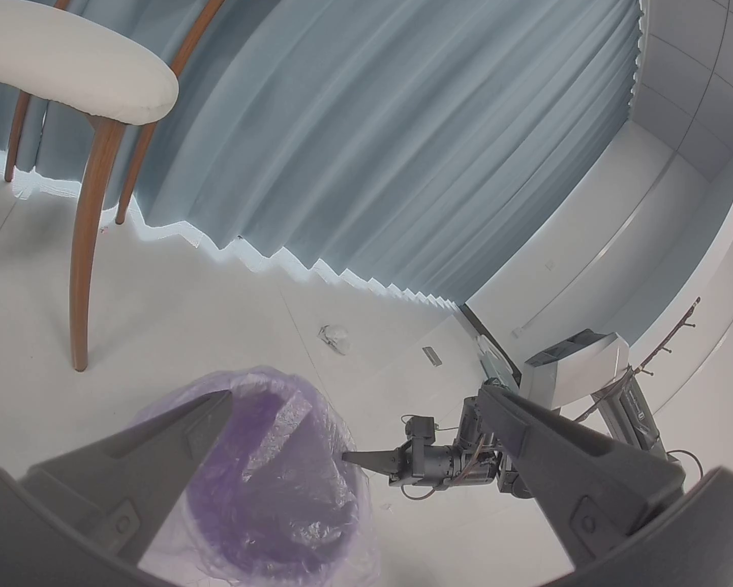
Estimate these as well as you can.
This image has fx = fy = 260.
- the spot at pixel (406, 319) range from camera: 1.495 m
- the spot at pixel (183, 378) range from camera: 0.441 m
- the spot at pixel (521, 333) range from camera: 2.438 m
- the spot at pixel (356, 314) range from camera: 1.134 m
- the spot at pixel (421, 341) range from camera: 1.430 m
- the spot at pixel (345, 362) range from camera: 0.860 m
